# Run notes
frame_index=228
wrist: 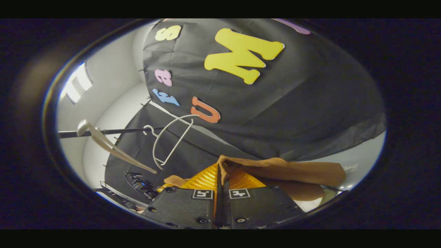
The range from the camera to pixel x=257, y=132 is 753 millimeters.
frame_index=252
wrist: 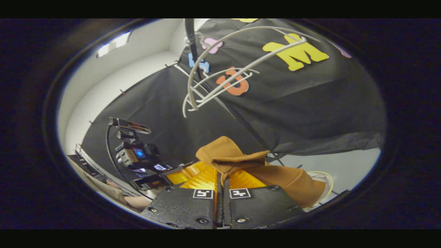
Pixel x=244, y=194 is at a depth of 65 millimeters.
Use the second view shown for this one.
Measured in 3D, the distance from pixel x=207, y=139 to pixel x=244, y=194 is 1085 millimeters.
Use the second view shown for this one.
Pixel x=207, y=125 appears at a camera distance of 1035 millimeters.
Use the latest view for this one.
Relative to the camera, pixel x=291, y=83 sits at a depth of 510 millimeters.
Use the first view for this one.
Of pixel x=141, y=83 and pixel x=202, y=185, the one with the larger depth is pixel x=141, y=83.
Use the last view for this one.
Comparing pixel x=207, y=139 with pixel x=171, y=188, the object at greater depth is pixel x=207, y=139.
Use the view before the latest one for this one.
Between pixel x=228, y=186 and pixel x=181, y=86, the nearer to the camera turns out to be pixel x=228, y=186.
